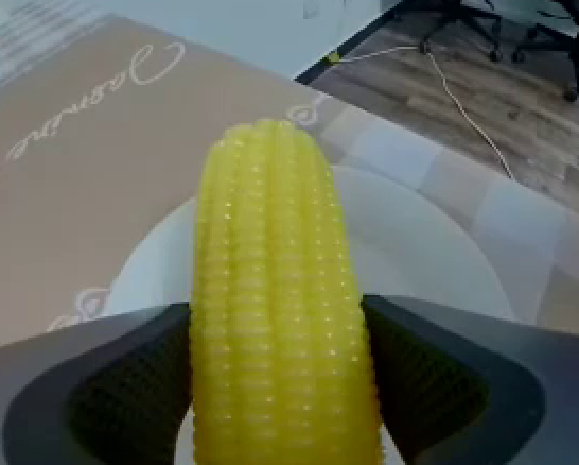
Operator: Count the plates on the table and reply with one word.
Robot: One
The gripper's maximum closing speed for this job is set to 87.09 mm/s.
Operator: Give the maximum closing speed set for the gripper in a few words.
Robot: 87.09 mm/s
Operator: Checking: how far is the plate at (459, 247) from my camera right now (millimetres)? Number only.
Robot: 129
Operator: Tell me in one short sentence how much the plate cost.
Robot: I can't tell the plate's price from a photo.
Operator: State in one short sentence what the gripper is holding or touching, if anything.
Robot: The gripper is holding a yellow corn cob between its fingers.
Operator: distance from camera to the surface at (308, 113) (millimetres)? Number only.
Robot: 191
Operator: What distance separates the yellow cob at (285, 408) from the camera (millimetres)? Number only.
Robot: 74
